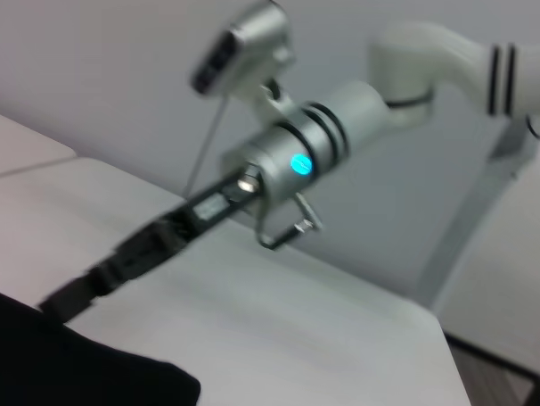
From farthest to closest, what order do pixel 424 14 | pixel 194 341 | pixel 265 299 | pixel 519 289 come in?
pixel 519 289 > pixel 424 14 > pixel 265 299 > pixel 194 341

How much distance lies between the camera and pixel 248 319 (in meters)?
0.56

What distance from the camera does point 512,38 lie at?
2.492ft

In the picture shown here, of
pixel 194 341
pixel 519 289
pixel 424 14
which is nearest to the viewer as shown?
pixel 194 341

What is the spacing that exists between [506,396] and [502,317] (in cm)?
30.4

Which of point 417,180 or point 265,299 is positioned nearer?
point 265,299

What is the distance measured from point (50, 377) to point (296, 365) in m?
0.24

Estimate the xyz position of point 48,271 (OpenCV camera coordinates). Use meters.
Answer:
(-0.200, 0.062, 0.492)

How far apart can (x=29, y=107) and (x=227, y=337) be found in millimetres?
563

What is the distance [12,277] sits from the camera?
46.2 centimetres

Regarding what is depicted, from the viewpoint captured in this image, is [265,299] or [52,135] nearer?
[265,299]

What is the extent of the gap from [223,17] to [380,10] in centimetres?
22.7

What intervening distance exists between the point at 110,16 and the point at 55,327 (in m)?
0.57

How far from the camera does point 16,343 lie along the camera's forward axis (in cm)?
36.2

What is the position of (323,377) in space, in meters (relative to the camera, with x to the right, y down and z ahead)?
(0.050, 0.164, 0.514)

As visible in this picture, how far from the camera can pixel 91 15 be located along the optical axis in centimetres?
81.9

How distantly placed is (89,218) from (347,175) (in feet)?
1.27

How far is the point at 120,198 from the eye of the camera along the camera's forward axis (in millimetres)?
734

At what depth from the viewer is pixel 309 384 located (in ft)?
1.62

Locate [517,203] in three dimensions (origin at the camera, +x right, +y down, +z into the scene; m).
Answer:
(0.937, 0.003, 2.083)

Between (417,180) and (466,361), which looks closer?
(417,180)

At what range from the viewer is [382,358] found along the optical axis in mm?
601

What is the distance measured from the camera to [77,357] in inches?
14.64
